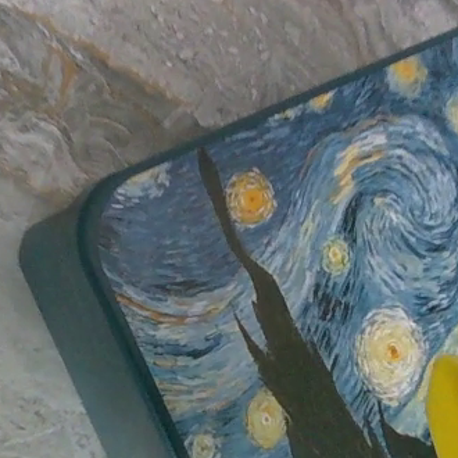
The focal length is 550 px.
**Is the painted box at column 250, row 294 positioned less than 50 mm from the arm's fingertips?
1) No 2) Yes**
2)

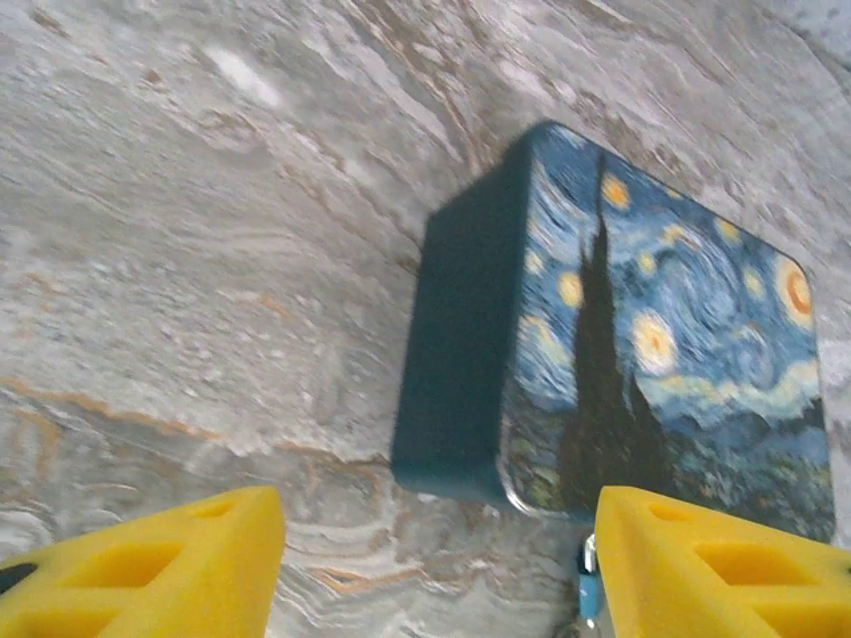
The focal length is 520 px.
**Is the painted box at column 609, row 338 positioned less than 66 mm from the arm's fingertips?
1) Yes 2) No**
2)

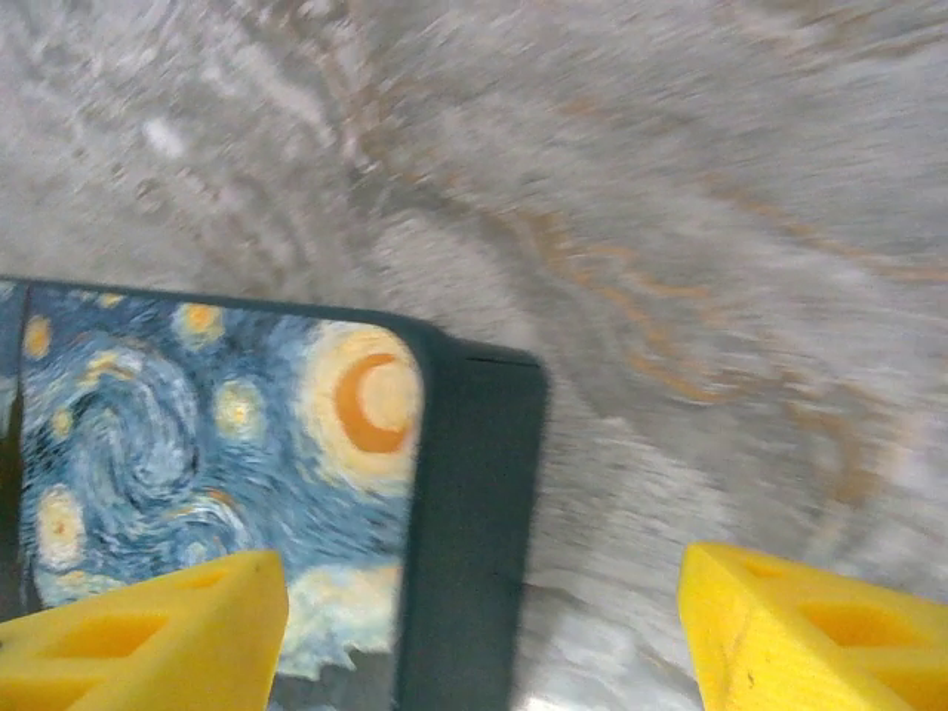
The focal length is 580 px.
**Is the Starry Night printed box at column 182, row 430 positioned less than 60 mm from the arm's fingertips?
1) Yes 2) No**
2)

